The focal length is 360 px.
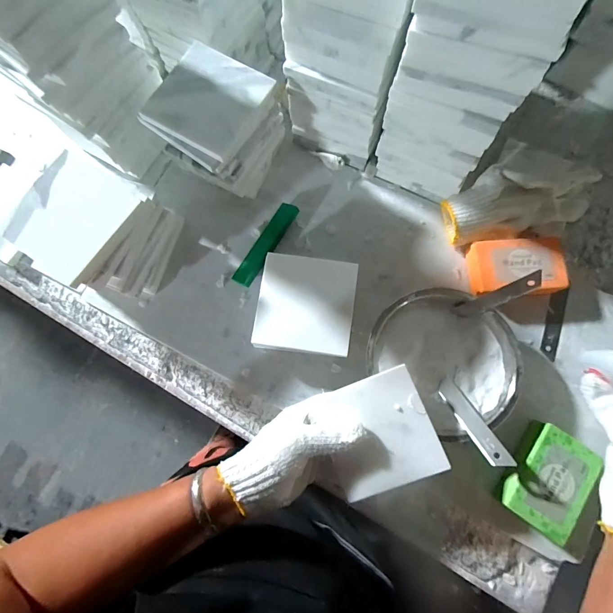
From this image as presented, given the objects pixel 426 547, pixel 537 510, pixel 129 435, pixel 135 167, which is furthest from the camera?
pixel 129 435

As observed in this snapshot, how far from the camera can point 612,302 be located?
405 millimetres

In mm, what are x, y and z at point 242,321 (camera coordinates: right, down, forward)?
(-75, 17, 417)

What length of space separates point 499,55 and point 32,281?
1.765 ft

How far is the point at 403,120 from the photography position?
0.34m

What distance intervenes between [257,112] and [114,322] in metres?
0.29

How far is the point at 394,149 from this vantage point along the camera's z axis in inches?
15.25

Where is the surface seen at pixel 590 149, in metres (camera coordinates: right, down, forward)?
(0.362, -0.200, 0.455)

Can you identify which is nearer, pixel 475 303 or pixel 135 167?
pixel 475 303

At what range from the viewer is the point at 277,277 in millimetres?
380

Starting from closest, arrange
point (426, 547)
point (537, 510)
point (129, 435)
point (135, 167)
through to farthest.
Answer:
1. point (537, 510)
2. point (426, 547)
3. point (135, 167)
4. point (129, 435)

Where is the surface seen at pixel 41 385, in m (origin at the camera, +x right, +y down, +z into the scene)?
(-0.853, 0.255, 1.146)

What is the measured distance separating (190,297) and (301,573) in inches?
12.12

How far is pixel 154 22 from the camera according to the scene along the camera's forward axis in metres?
0.41

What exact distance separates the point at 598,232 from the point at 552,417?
23.4 cm

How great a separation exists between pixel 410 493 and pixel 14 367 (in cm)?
131.7

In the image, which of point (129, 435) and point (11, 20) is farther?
point (129, 435)

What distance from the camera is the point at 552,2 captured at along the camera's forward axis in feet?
0.68

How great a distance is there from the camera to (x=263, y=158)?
0.43 metres

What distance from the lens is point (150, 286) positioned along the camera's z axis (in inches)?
16.56

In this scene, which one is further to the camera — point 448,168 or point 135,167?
point 135,167

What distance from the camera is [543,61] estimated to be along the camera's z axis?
242 mm

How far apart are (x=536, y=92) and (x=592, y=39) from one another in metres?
0.08
